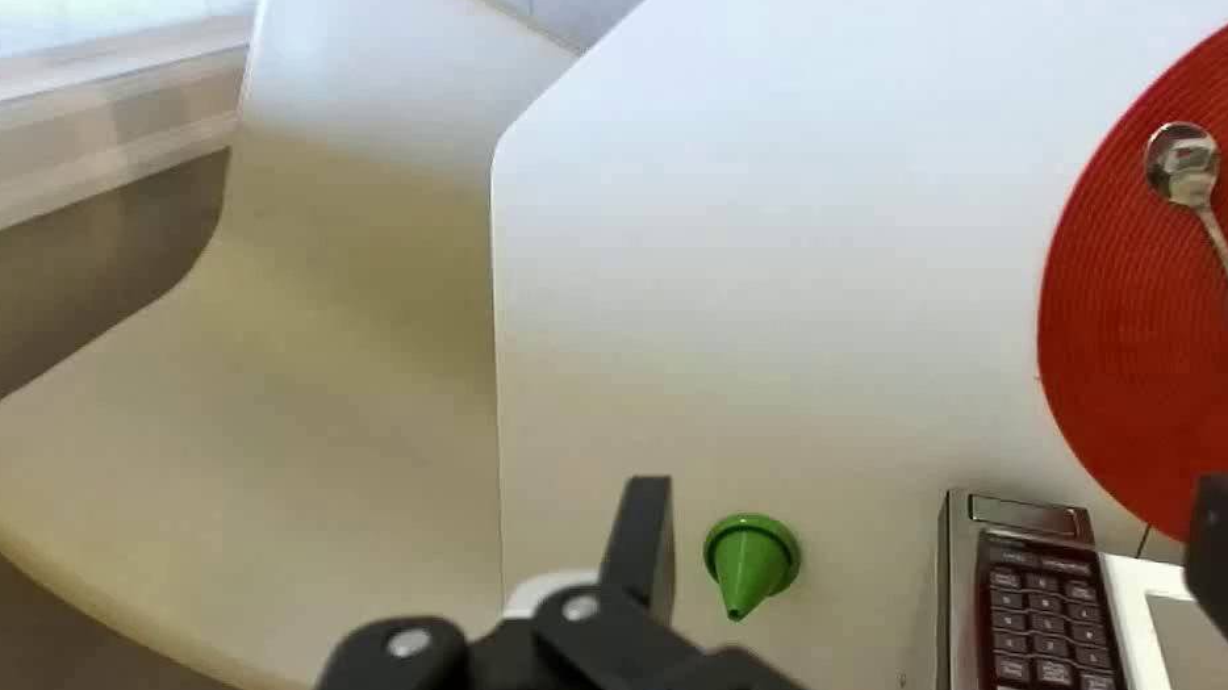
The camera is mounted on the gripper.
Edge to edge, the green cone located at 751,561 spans seven centimetres.
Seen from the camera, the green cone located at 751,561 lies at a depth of sixty-seven centimetres.
